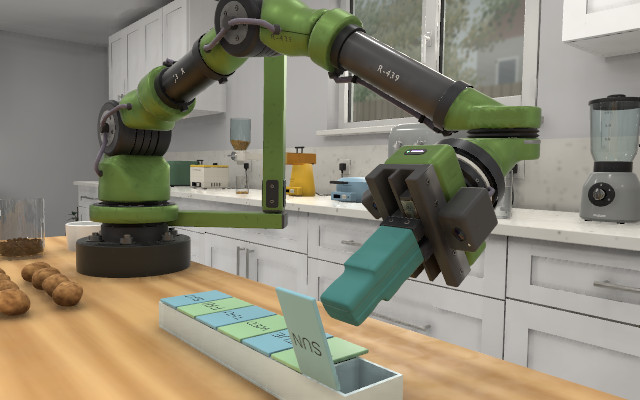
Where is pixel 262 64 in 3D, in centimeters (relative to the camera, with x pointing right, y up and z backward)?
(-38.5, 90.7, -340.8)

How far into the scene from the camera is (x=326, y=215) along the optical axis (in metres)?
2.047

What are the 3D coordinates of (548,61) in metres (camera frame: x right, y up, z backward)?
(0.876, 0.531, -1.954)

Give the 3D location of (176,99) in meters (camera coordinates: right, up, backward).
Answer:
(-0.194, 0.136, -0.690)

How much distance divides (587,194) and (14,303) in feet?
4.967

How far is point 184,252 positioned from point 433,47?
1981mm

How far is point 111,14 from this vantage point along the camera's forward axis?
4451 millimetres

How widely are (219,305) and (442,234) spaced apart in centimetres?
23.3

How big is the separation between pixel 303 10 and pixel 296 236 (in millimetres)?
1719

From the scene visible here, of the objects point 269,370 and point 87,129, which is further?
point 87,129

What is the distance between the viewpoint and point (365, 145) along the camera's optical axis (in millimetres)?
2701

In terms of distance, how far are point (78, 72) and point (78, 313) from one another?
5.689m

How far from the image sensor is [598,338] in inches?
50.25

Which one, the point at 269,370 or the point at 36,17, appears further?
the point at 36,17

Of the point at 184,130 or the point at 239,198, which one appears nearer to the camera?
the point at 239,198

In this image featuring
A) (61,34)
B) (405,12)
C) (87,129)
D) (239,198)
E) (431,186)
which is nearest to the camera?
(431,186)

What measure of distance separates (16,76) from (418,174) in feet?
19.200

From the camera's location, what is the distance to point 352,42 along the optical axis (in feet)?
1.636

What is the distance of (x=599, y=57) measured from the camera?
1.815 m

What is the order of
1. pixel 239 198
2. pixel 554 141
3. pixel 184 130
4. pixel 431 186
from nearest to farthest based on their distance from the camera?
pixel 431 186 → pixel 554 141 → pixel 239 198 → pixel 184 130

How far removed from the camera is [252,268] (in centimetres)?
247.0

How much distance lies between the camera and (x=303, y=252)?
216.6 centimetres

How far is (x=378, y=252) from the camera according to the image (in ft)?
1.125
